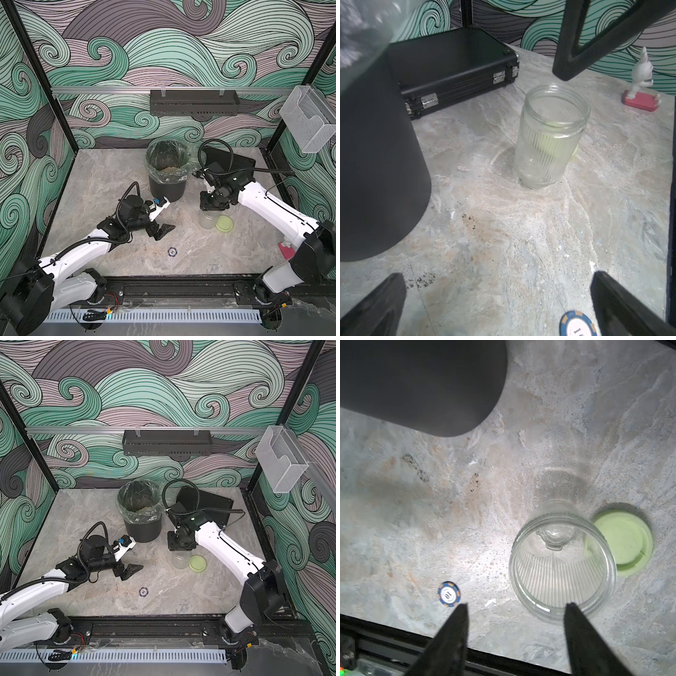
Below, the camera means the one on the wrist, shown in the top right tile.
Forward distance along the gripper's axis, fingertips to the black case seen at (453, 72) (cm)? Roughly 37.5 cm ahead of the tips.
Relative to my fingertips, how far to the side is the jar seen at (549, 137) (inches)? Roughly 2.4 in to the right.
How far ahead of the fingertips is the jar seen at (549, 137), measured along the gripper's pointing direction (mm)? About 156 mm.
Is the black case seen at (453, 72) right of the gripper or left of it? Left.
